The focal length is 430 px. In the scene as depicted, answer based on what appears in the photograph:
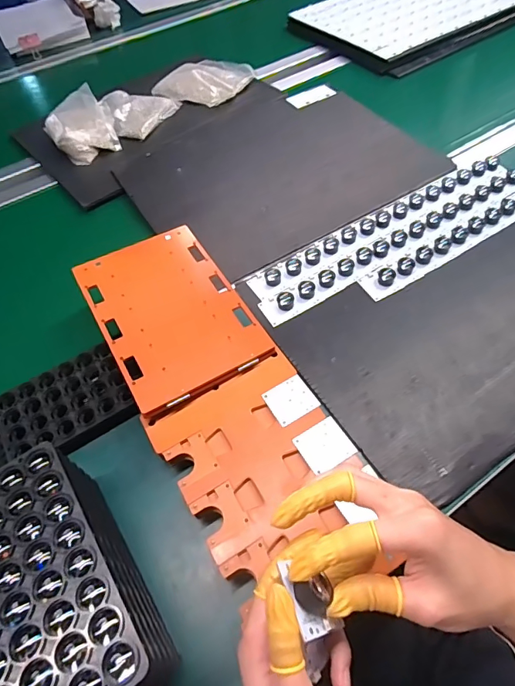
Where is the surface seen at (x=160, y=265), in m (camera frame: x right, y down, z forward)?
(-0.123, -0.099, 0.546)

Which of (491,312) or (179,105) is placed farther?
(179,105)

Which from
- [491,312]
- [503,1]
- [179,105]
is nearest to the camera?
[491,312]

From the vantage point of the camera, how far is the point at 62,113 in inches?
31.21

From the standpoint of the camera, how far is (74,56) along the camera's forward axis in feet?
3.810

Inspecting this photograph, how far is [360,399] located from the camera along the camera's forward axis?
487 millimetres

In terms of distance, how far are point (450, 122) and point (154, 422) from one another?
4.689ft

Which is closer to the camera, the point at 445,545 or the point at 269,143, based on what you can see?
the point at 445,545

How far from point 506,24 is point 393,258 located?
0.848 meters

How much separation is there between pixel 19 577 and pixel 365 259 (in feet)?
1.655

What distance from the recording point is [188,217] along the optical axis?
0.679 m

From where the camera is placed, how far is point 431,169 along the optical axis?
68.8 cm

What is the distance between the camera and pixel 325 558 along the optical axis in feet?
0.844

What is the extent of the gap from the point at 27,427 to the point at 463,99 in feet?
4.953

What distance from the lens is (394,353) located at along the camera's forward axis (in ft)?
1.687

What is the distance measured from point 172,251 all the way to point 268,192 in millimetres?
222

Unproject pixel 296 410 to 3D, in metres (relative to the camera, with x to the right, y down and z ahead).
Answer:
(0.041, 0.070, 0.447)

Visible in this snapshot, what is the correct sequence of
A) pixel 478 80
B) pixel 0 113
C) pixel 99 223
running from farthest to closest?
pixel 478 80 → pixel 0 113 → pixel 99 223

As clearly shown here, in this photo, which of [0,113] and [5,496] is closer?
[5,496]

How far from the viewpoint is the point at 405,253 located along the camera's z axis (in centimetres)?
59.4

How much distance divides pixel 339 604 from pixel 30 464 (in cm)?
26.7

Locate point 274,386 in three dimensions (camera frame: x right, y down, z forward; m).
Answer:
(0.018, 0.046, 0.466)

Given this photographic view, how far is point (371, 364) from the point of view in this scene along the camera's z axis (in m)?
0.509
